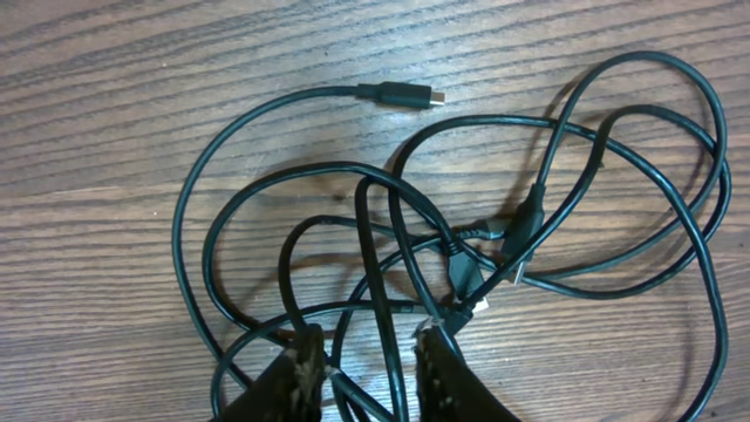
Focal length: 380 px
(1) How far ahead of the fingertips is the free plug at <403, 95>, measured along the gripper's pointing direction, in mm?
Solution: Around 116 millimetres forward.
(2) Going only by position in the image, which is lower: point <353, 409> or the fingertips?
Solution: Point <353, 409> is lower in the image.
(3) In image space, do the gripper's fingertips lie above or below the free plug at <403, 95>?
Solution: In the picture, the gripper's fingertips are below the free plug at <403, 95>.
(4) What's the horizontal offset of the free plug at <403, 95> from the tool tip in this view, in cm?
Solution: 1.4 centimetres to the right, roughly.
